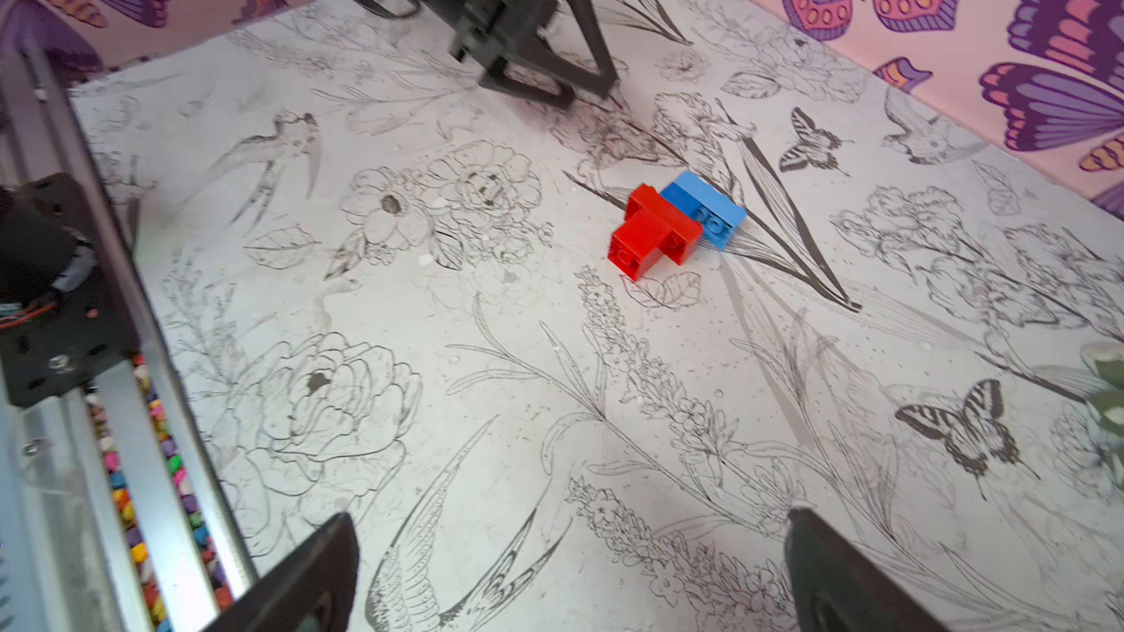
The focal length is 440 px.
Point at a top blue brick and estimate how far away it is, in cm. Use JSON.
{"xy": [695, 197], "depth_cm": 36.0}
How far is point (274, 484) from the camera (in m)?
0.276
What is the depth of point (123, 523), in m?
0.263
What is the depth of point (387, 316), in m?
0.333
